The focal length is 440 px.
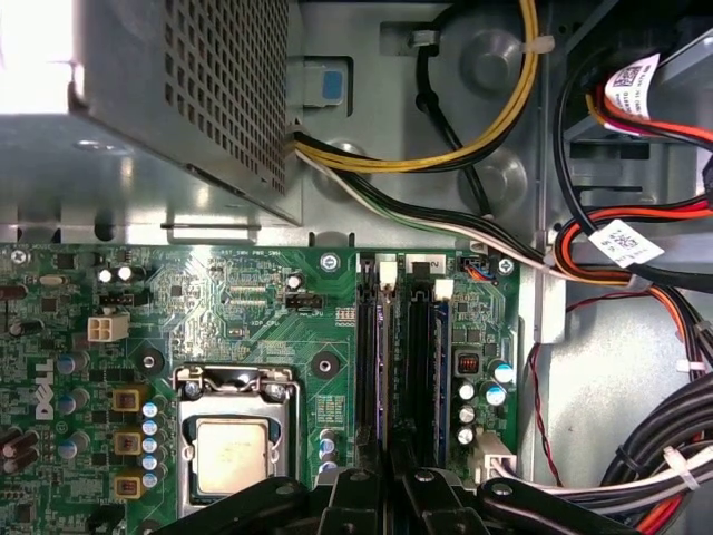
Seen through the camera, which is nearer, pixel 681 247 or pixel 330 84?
pixel 681 247

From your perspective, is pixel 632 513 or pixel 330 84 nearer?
pixel 632 513

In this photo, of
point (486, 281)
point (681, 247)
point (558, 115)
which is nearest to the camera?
point (681, 247)

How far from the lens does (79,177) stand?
0.080 m

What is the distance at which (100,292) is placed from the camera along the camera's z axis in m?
0.186

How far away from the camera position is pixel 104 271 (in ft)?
0.584

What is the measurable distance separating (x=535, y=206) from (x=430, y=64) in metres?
0.077

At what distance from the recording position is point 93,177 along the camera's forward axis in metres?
0.080

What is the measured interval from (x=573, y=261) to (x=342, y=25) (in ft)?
0.454

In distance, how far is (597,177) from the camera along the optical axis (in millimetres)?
185

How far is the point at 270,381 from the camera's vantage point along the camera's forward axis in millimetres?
183

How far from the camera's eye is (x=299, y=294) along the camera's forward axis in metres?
0.184

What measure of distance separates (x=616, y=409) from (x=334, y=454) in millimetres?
128

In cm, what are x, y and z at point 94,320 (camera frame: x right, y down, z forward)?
(-10.5, 1.9, 17.7)

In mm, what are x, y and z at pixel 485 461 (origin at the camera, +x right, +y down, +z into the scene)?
(48, 70, 162)

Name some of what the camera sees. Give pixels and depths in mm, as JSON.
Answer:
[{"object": "processor socket", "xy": [236, 451], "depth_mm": 181}, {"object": "long blue ram", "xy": [442, 334], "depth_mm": 158}, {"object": "green motherboard", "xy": [234, 302], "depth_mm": 185}]

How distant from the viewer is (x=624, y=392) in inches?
7.76

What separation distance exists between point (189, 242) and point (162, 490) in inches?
4.21
